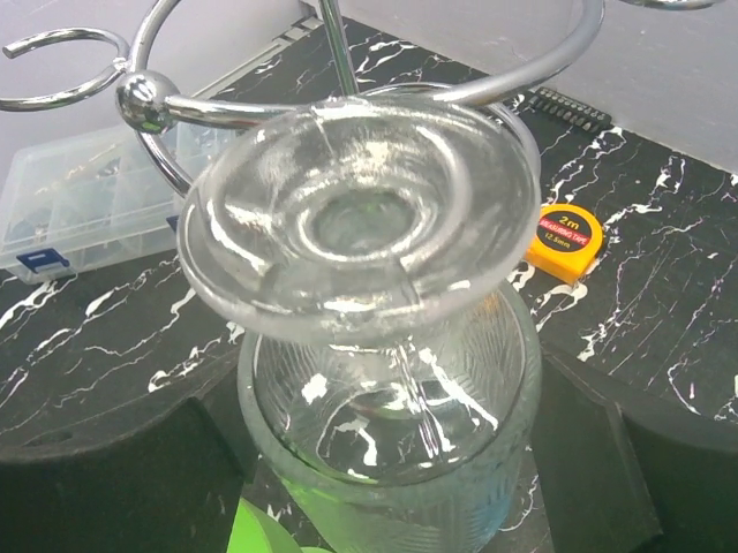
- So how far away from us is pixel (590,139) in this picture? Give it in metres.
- 0.439 metres.
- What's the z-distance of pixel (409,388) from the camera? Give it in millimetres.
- It's about 104 millimetres away.
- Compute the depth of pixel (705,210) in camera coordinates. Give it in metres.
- About 0.377 metres from the camera.
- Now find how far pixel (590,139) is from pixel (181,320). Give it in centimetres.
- That's roughly 38.2 centimetres.
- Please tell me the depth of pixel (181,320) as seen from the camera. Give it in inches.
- 15.5 inches, roughly.
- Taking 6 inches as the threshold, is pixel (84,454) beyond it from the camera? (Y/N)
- N
